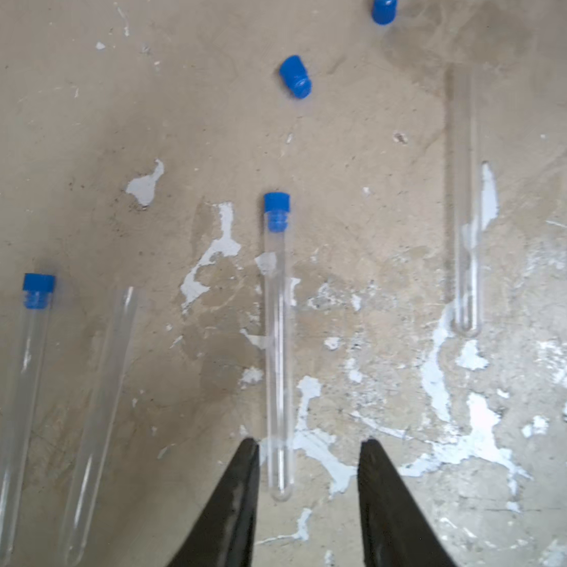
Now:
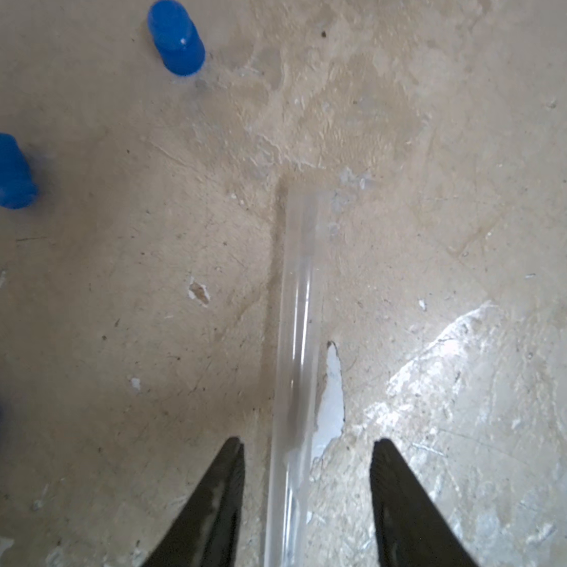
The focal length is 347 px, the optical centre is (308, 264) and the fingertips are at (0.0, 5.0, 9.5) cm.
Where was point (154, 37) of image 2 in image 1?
out of view
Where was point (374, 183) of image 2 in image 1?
[504, 69]
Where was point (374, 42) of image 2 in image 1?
out of view
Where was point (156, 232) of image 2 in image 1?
[373, 107]
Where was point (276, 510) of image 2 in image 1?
[460, 261]
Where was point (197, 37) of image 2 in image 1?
[396, 0]
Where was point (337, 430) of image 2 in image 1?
[494, 214]
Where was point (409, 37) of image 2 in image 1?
out of view
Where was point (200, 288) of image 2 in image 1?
[401, 135]
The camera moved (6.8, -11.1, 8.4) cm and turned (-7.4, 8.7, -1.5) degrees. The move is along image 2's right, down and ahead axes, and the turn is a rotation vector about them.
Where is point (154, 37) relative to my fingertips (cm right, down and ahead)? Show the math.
Match in image 1: out of view, so can't triangulate
Depth by eye ≈ 11.5 cm
Right of the camera ≈ -5.1 cm
Down from the camera ≈ -7.1 cm
Offset = (right, down, depth) − fingertips = (-5.1, -7.1, 11.5) − (0.0, 5.0, 9.5) = (-5.1, -12.1, 2.0) cm
Between the fingers? no
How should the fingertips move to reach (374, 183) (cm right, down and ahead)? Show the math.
Match in image 1: (504, 69)
Lens distortion: small, but non-square pixels can throw off triangulation
Depth by eye ≈ 13.3 cm
Right of the camera ≈ 2.5 cm
Down from the camera ≈ -2.9 cm
Offset = (right, down, depth) − fingertips = (2.5, -2.9, 13.3) − (0.0, 5.0, 9.5) = (2.5, -7.9, 3.8) cm
Between the fingers? no
